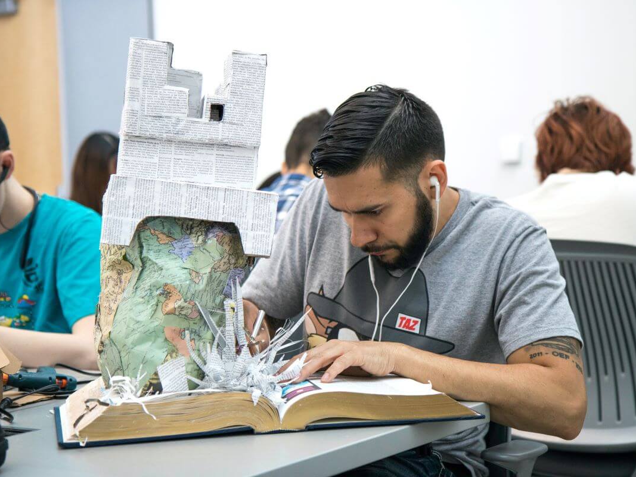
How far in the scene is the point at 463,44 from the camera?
3.12 meters

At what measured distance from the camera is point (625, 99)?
269cm

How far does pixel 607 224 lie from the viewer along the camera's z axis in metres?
1.97

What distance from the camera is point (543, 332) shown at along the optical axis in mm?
1136

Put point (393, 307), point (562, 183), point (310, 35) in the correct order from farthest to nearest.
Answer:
point (310, 35), point (562, 183), point (393, 307)

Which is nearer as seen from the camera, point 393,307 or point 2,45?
point 393,307

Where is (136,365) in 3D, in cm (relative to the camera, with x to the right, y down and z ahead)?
(-23, 16, 89)

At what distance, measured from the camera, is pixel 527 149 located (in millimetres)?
2949

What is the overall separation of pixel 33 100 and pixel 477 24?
2574 millimetres

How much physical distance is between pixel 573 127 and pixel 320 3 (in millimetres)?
1791

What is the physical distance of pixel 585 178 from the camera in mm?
2078

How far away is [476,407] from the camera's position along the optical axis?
1.01 metres

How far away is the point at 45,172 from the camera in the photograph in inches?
164

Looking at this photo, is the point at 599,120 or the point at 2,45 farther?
the point at 2,45

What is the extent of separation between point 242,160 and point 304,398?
323mm

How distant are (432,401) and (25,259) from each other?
1.18 metres

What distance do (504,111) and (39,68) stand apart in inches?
105

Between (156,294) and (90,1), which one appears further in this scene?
(90,1)

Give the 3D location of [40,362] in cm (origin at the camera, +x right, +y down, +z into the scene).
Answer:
(-53, 23, 135)

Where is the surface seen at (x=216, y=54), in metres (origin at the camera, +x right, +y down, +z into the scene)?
(-0.57, -1.03, 3.96)

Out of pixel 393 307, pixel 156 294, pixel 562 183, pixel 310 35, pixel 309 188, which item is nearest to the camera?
pixel 156 294

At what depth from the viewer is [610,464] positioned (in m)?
1.53

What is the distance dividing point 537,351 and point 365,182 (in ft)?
1.31
